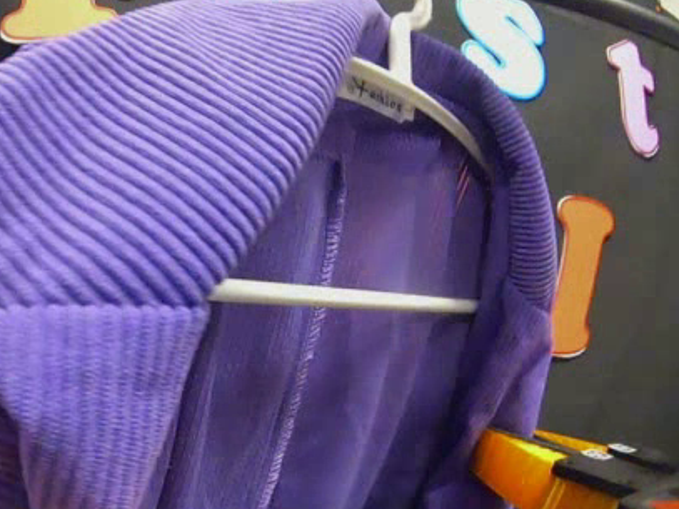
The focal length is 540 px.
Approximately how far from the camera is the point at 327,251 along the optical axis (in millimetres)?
220

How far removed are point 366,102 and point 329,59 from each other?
3.52 inches

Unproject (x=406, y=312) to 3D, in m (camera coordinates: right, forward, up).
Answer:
(0.035, 0.266, -0.031)

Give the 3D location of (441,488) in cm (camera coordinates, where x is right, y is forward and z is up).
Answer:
(7.5, 28.5, -14.5)

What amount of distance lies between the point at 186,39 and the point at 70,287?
71 millimetres

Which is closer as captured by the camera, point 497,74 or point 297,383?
point 297,383

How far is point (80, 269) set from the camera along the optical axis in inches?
3.00

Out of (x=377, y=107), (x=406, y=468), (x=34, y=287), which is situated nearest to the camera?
(x=34, y=287)

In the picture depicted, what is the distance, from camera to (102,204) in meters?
0.082

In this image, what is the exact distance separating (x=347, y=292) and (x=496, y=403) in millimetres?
120

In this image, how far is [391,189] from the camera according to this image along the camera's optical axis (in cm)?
24.4

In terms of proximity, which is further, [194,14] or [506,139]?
[506,139]

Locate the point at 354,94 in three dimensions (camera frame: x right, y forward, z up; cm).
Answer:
(1.1, 20.8, 7.0)

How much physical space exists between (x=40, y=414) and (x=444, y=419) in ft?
0.858

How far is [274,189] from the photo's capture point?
0.333ft

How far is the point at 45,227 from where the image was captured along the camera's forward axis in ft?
0.252

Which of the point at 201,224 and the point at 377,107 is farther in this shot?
the point at 377,107

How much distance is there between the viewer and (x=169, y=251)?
0.084 meters

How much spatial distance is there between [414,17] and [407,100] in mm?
49

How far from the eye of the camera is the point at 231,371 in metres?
0.191

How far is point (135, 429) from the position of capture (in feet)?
0.264

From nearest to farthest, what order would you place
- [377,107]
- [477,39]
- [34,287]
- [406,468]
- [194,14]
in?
1. [34,287]
2. [194,14]
3. [377,107]
4. [406,468]
5. [477,39]

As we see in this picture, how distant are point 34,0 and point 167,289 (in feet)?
2.498
